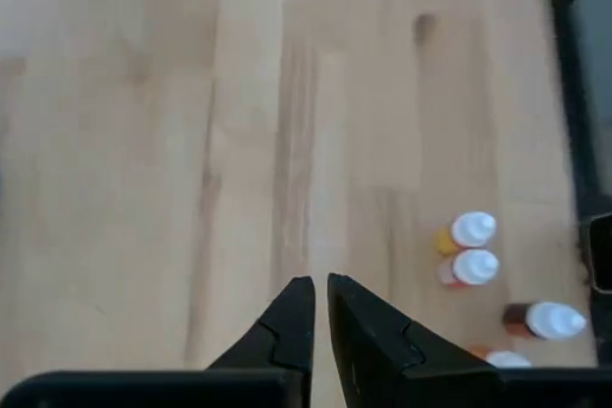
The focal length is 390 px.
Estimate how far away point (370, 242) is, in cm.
23.2
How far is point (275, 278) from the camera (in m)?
0.230
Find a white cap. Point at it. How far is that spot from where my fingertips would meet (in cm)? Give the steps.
Where the fingertips would meet: at (316, 284), depth ≈ 11.0 cm
White cap: at (476, 262), depth ≈ 18.7 cm
Ahead = object depth - fingertip depth = 18.7 - 11.0 = 7.7 cm
Right of the fingertips ≈ 8.6 cm
Down from the fingertips ≈ 0.3 cm
Distance = √(ahead² + right² + down²) = √(7.7² + 8.6² + 0.3²) = 11.5 cm
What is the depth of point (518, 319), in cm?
20.2
